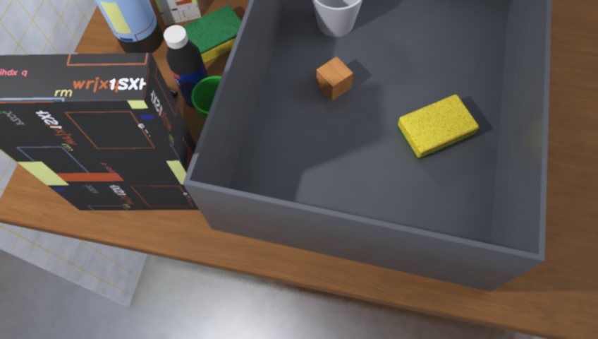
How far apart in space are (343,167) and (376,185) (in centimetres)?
5.8

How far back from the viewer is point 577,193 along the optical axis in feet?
2.338

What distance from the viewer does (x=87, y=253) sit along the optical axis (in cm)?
125.6

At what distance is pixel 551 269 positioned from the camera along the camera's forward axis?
668mm

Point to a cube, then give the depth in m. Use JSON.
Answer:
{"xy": [334, 78], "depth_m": 0.758}

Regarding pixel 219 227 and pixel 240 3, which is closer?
pixel 219 227

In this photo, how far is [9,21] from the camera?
2.788 ft

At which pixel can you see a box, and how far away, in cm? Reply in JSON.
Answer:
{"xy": [96, 129], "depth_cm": 50.0}

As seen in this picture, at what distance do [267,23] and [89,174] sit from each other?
1.171 feet

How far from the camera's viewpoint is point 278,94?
79.7 cm

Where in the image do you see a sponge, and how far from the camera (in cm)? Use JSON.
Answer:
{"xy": [437, 126], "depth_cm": 73.2}

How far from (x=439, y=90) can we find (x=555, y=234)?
281 millimetres

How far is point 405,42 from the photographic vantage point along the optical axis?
834mm

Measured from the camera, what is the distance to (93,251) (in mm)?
1282

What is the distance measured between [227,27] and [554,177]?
22.64 inches

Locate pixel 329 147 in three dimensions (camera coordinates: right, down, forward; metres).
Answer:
(0.048, -0.034, 0.754)

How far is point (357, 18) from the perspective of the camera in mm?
860

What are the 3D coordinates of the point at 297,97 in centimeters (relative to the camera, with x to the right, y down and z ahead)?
(-0.2, -11.9, 79.5)

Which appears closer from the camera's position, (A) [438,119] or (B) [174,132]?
(B) [174,132]

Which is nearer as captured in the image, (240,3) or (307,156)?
(307,156)
